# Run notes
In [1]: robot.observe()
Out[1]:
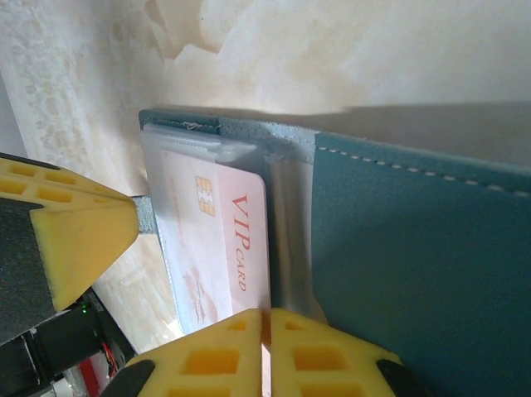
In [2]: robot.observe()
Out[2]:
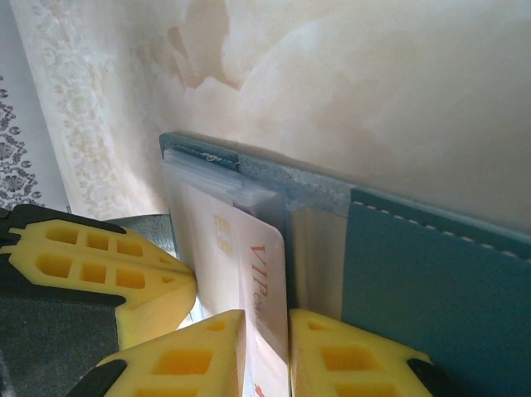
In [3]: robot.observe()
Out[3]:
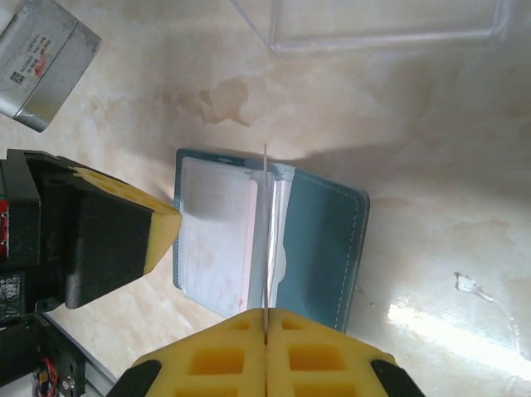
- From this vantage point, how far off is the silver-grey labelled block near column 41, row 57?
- The range from the camera to the silver-grey labelled block near column 41, row 57 is 4.3 inches.
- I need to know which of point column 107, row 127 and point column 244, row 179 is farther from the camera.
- Checking point column 107, row 127 against point column 244, row 179, the farther from the camera turns out to be point column 107, row 127.
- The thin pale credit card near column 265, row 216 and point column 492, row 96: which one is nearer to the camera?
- The thin pale credit card near column 265, row 216 and point column 492, row 96 differ in depth, and the closer of them is point column 492, row 96.
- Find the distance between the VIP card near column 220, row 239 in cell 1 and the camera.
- The VIP card near column 220, row 239 in cell 1 lies at roughly 4.0 inches from the camera.
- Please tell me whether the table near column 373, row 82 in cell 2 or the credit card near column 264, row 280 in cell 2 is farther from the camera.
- When the table near column 373, row 82 in cell 2 and the credit card near column 264, row 280 in cell 2 are compared by camera distance, the farther is the credit card.
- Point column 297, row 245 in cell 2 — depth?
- Relative to the camera, point column 297, row 245 in cell 2 sits at a depth of 3.4 inches.
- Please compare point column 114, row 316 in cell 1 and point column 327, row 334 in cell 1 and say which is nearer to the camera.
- Out of point column 114, row 316 in cell 1 and point column 327, row 334 in cell 1, closest to the camera is point column 327, row 334 in cell 1.
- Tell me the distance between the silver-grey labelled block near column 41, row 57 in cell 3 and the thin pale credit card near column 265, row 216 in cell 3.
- The straight-line distance between the silver-grey labelled block near column 41, row 57 in cell 3 and the thin pale credit card near column 265, row 216 in cell 3 is 4.7 inches.
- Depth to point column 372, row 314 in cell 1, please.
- The z-distance from the camera to point column 372, row 314 in cell 1 is 2.8 inches.
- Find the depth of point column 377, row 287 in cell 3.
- Point column 377, row 287 in cell 3 sits 6.4 inches from the camera.
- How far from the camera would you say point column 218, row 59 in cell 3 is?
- The estimated depth of point column 218, row 59 in cell 3 from the camera is 7.8 inches.
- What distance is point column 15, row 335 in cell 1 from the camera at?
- From where the picture was taken, point column 15, row 335 in cell 1 is about 3.9 inches away.
